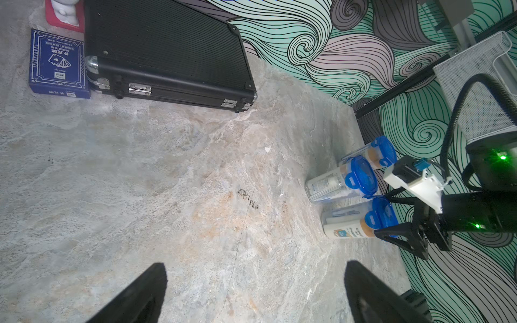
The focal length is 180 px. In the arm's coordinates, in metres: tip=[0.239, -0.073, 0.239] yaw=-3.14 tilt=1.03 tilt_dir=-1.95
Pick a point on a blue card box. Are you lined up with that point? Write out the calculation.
Blue card box: at (57, 64)
Spot straight below the gripper: (173, 261)
Gap right in the picture ≈ -0.212 m
Gap up in the picture ≈ 0.246 m
Picture right, in the arm's axes = (cos(yaw), sin(yaw)) = (cos(-3.14), sin(-3.14)) = (-1.000, -0.002)
Picture up, in the arm's axes = (-sin(yaw), cos(yaw)) = (0.002, -1.000)
Move = gap right * picture right + gap up * picture up = -0.212 * (-1.000, -0.002) + 0.246 * (0.002, -1.000) = (0.212, -0.246) m
New position = tip + move = (0.239, -0.073) + (0.212, -0.246) = (0.451, -0.319) m
Distance to move = sqrt(0.212^2 + (-0.246)^2) = 0.325 m
Lined up (within 0.02 m)? 0.325 >= 0.02, so no
